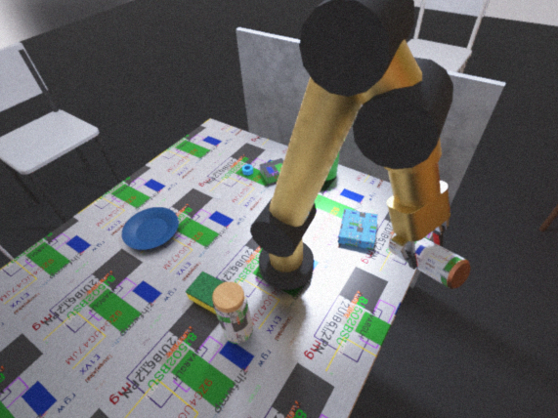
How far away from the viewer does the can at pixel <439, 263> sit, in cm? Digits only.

55.1

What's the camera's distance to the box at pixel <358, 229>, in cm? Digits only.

88.9

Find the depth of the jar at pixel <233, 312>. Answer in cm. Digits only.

63.0

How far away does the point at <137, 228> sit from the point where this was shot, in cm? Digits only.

95.8

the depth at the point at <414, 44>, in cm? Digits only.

250.0

